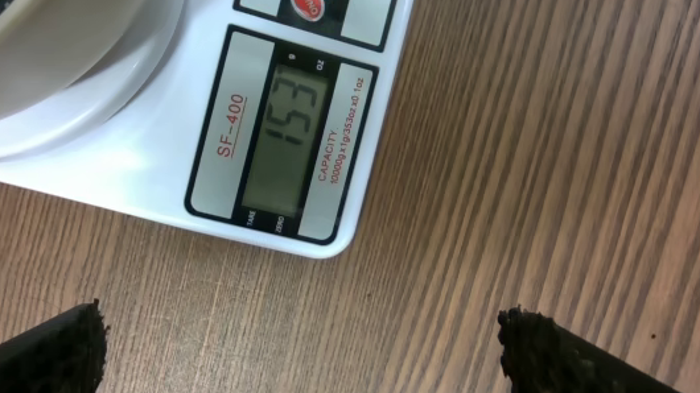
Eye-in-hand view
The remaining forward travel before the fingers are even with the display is 68 mm.
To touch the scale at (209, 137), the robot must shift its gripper 36 mm to the left, 19 mm up and 71 mm forward.
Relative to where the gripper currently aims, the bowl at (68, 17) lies 45 mm to the left and 64 mm up.
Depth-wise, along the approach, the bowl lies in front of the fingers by 14 mm.
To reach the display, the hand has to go left.
